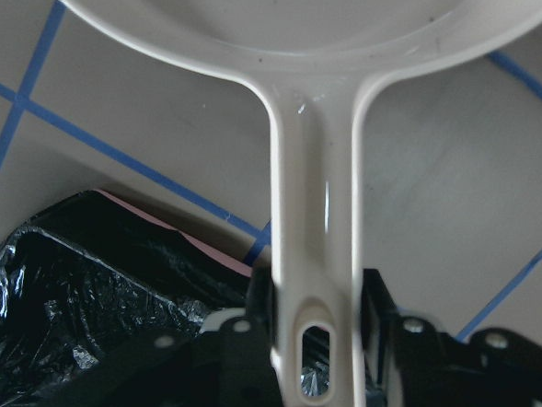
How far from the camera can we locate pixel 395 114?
356 millimetres

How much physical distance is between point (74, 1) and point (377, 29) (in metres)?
0.117

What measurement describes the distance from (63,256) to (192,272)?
0.367 ft

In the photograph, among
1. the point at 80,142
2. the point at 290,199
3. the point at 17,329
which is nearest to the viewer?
the point at 290,199

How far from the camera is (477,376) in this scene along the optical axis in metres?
0.101

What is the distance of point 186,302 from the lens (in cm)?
36.9

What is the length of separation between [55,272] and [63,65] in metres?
0.174

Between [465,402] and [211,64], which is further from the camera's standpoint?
[211,64]

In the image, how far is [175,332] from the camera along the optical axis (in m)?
0.107

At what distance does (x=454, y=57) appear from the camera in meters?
0.138

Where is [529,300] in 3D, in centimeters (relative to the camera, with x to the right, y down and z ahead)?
(24.8, 9.3, 40.1)

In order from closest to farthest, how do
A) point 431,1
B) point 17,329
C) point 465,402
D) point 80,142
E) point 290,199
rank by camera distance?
1. point 465,402
2. point 290,199
3. point 431,1
4. point 80,142
5. point 17,329

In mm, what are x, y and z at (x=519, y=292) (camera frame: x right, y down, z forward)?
(237, 85, 400)

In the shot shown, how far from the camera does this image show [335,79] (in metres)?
0.143

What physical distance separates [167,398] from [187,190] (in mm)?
285

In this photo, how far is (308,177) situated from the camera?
0.475 ft

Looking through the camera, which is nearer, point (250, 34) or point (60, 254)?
point (250, 34)

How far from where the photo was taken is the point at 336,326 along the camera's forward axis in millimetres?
144

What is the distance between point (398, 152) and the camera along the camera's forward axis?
0.365 meters

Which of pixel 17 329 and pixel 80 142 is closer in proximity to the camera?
pixel 80 142

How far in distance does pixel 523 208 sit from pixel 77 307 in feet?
1.342

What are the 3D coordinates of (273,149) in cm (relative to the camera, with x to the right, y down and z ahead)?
(0.1, -1.8, 14.3)

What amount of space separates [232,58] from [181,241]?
0.783 ft
